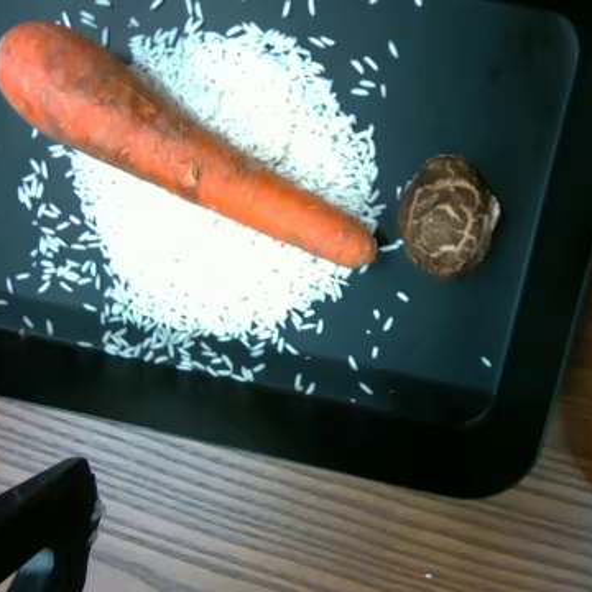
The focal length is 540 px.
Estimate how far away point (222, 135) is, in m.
0.206
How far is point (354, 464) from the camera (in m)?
0.196
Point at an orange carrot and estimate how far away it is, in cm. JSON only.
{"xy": [69, 87], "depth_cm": 17.5}
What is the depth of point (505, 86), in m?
0.198
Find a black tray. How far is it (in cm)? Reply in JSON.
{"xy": [515, 76], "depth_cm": 19.7}
